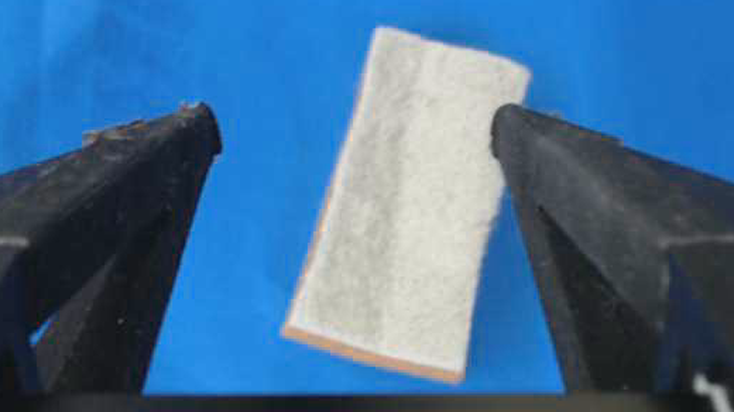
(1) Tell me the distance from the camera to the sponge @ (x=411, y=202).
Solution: 301 mm.
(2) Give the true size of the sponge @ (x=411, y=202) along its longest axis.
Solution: 111 mm.
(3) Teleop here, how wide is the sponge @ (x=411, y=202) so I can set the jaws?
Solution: 55 mm.
